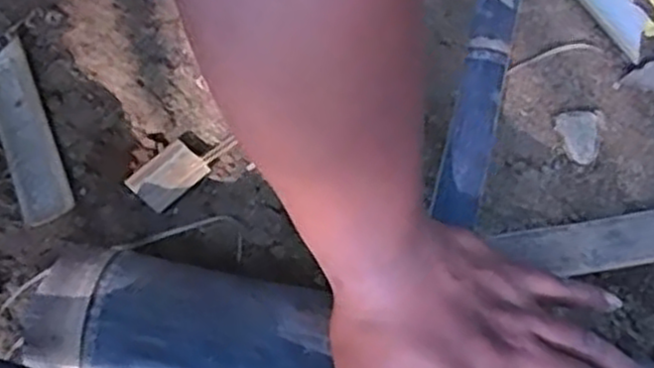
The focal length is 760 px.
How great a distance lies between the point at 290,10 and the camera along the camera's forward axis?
0.238m

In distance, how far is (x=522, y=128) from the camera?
56.1 cm

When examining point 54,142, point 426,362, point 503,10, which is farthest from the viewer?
point 54,142

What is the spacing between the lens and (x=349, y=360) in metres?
0.382

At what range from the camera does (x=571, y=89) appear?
567mm

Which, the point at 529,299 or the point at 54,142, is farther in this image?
the point at 54,142

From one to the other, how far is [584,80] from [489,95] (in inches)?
4.76

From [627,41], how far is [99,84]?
401 mm

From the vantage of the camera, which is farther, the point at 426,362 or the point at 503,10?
the point at 503,10

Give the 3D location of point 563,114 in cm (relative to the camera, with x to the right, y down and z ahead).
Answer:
(17.3, -5.1, 55.5)

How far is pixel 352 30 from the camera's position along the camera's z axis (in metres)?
0.244

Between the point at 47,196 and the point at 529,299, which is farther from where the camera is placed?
the point at 47,196

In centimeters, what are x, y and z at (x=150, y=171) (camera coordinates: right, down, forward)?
(-12.7, -0.9, 55.4)

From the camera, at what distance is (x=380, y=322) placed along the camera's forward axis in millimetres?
378

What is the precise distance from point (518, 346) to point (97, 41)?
0.402 meters

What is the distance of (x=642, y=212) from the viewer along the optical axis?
20.26 inches

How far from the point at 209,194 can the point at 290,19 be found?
32.7 cm

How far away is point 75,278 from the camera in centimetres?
45.0

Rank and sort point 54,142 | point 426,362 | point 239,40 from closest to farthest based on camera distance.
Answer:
1. point 239,40
2. point 426,362
3. point 54,142

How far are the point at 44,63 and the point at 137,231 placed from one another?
16.0cm

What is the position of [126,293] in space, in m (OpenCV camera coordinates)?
(-0.115, 0.062, 0.442)

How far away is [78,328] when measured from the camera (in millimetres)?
436
